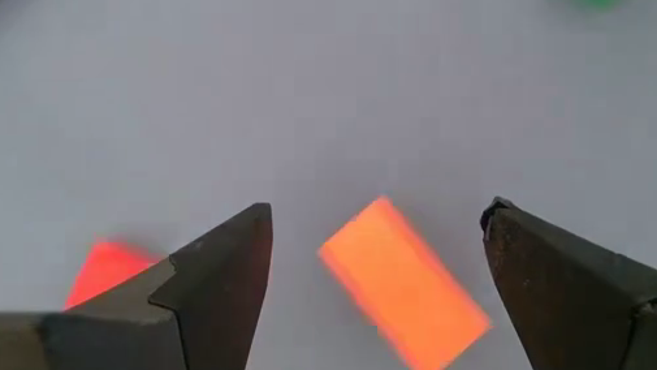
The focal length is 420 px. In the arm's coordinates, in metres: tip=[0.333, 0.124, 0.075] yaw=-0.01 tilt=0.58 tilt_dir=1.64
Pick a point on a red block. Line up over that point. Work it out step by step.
Red block: pixel (107, 267)
Going straight down, the gripper lands at: (373, 228)
Gap right in the picture: about -0.112 m
Gap up in the picture: about -0.015 m
Picture right, in the arm's axes = (cos(yaw), sin(yaw)) = (cos(-0.01), sin(-0.01)) = (1.000, -0.010)
Picture up, in the arm's axes = (-sin(yaw), cos(yaw)) = (0.010, 1.000)
Move = gap right * picture right + gap up * picture up = -0.112 * (1.000, -0.010) + (-0.015) * (0.010, 1.000) = (-0.112, -0.014) m
Goal = tip + move = (0.333, 0.124) + (-0.112, -0.014) = (0.221, 0.110) m
Length of the move = sqrt((-0.112)^2 + (-0.014)^2) = 0.113 m
Lined up to begin with (within 0.02 m)? 0.113 >= 0.02, so no
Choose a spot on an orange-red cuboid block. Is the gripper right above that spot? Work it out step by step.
Orange-red cuboid block: pixel (403, 288)
Going straight down, the gripper lands at: (373, 228)
Gap right in the picture: about 0.010 m
Gap up in the picture: about -0.021 m
Picture right, in the arm's axes = (cos(yaw), sin(yaw)) = (cos(-0.01), sin(-0.01)) = (1.000, -0.010)
Picture up, in the arm's axes = (-sin(yaw), cos(yaw)) = (0.010, 1.000)
Move = gap right * picture right + gap up * picture up = 0.010 * (1.000, -0.010) + (-0.021) * (0.010, 1.000) = (0.010, -0.021) m
Goal = tip + move = (0.333, 0.124) + (0.010, -0.021) = (0.343, 0.103) m
Length of the move = sqrt(0.010^2 + (-0.021)^2) = 0.023 m
Lined up (within 0.02 m)? 0.023 >= 0.02, so no
